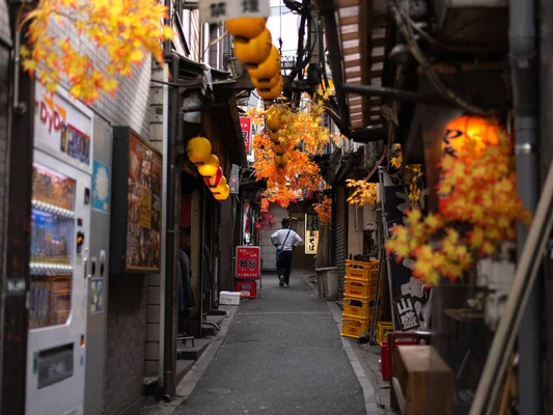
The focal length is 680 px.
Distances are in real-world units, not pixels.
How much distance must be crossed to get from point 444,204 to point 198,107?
670cm

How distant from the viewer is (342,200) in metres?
24.7

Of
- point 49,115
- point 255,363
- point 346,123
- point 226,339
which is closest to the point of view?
point 49,115

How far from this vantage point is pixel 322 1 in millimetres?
6283

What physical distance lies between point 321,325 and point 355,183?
12.8 ft

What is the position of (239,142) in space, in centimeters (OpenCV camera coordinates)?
(-98, -170, 1796)

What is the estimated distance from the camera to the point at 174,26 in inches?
473

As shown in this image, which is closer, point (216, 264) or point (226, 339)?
point (226, 339)

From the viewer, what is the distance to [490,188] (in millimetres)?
4602

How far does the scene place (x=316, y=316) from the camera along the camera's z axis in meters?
18.6

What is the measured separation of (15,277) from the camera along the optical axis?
5.31m

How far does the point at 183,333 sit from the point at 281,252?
13.8 meters

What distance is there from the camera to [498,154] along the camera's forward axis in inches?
190

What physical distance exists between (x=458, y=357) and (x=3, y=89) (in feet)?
14.2

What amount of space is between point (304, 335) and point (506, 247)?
448 inches

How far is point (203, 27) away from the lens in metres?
18.0

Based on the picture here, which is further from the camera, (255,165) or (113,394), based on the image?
(255,165)

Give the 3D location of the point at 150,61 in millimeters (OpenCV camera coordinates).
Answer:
(-1904, -2212, 10399)

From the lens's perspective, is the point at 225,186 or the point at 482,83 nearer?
the point at 482,83

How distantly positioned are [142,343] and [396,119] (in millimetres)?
4741

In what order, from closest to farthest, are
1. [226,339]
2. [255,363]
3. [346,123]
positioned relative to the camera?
[346,123] < [255,363] < [226,339]

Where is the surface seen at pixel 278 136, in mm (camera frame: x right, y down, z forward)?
(44, -1478, 14204)

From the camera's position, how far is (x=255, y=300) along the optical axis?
22.7 m
